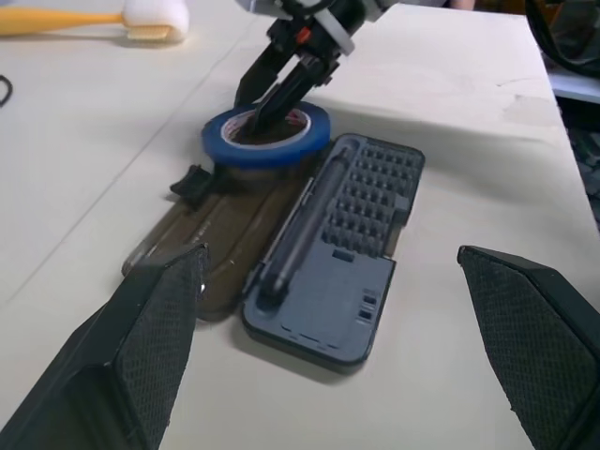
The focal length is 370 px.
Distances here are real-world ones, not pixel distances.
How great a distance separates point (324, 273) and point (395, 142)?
0.597 ft

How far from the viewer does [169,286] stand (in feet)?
0.251

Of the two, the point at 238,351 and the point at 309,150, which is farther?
the point at 309,150

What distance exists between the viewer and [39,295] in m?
0.244

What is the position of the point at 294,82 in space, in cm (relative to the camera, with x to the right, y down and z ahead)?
(-0.4, -11.9, 30.6)

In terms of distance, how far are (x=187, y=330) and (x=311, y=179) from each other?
0.232m

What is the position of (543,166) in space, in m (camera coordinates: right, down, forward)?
(0.230, -0.057, 0.348)

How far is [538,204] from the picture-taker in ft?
1.019

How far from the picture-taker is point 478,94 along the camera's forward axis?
0.436 m

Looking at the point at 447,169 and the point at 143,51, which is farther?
the point at 143,51

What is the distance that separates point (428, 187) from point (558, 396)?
27.1 cm

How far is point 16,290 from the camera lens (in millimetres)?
247

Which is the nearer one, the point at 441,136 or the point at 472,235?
the point at 472,235

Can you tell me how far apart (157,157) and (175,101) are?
9.8 centimetres

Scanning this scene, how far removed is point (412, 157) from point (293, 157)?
10.5cm

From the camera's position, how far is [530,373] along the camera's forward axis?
0.072 meters

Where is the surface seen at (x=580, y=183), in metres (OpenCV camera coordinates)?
(0.254, -0.039, 0.333)

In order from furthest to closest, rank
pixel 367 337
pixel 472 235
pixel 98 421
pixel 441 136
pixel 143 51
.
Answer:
1. pixel 143 51
2. pixel 441 136
3. pixel 472 235
4. pixel 367 337
5. pixel 98 421

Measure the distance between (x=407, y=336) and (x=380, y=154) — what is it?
163 mm

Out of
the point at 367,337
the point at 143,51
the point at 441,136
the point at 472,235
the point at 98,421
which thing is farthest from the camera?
the point at 143,51

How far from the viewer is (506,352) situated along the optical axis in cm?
8.0

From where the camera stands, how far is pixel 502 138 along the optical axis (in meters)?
0.378

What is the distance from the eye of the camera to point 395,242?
268 mm
